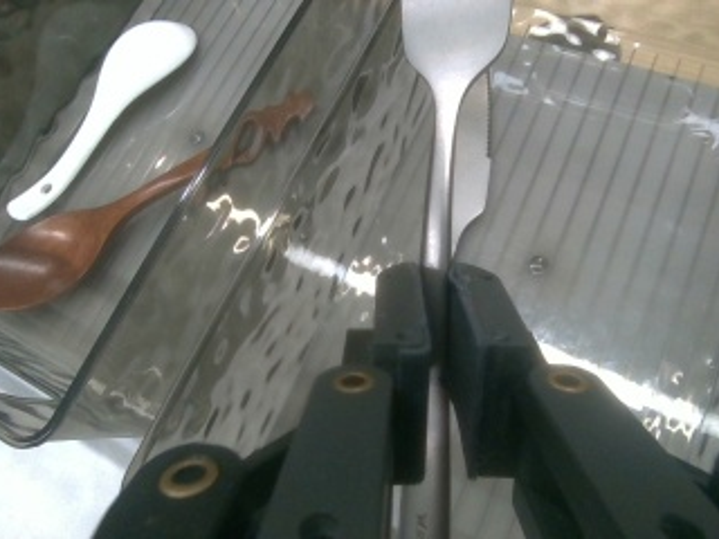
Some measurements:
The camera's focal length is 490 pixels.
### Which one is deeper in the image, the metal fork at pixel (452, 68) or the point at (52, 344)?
the point at (52, 344)

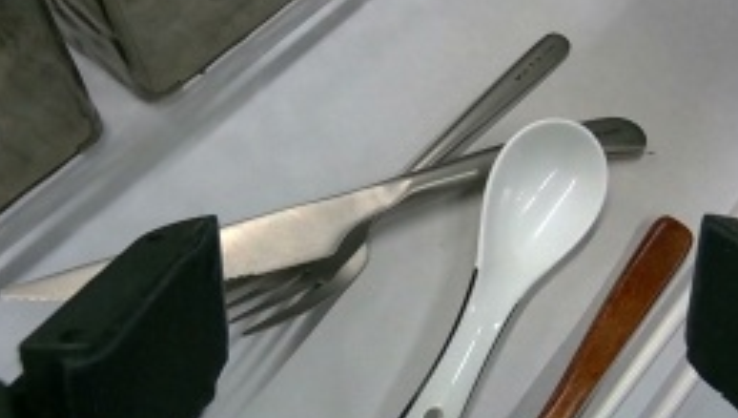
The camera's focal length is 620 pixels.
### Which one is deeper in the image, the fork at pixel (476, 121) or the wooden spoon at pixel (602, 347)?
the fork

